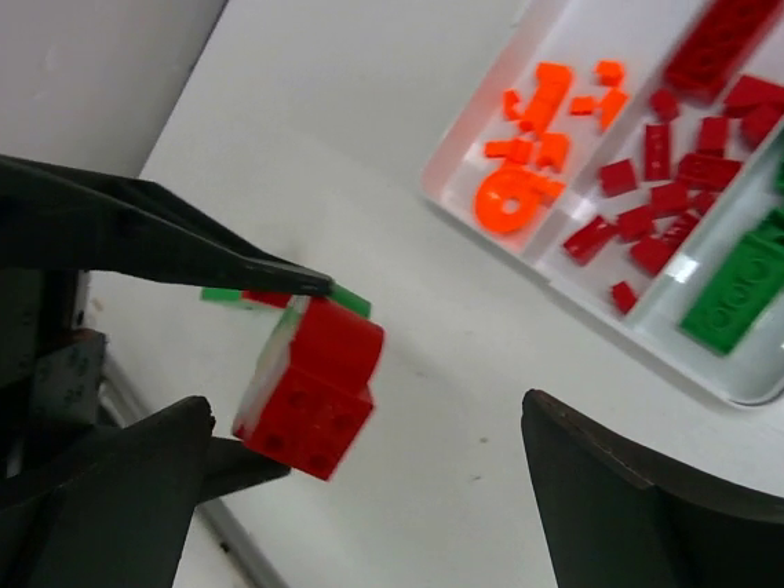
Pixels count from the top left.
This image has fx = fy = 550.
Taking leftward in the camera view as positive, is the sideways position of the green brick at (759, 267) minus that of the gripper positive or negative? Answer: negative
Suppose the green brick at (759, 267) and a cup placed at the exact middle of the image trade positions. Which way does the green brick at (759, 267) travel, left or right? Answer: left
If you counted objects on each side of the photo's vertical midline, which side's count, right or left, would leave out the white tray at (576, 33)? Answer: left
